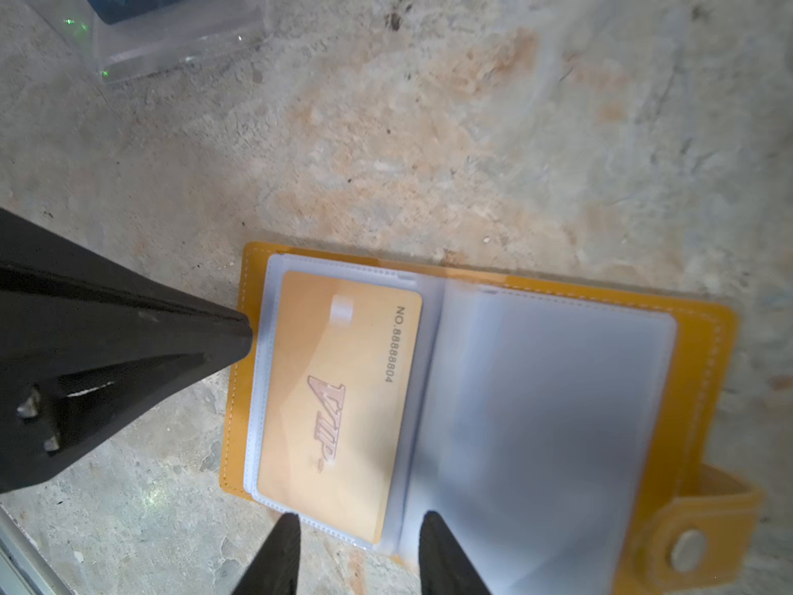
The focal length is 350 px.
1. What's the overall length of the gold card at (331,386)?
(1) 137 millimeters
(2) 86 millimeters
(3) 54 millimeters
(2)
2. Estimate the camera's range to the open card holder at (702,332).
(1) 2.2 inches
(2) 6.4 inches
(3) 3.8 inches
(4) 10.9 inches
(3)
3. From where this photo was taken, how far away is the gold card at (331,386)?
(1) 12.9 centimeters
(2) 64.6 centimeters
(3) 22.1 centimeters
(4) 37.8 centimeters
(1)
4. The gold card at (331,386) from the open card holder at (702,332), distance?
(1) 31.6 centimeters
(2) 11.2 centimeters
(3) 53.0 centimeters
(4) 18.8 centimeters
(2)
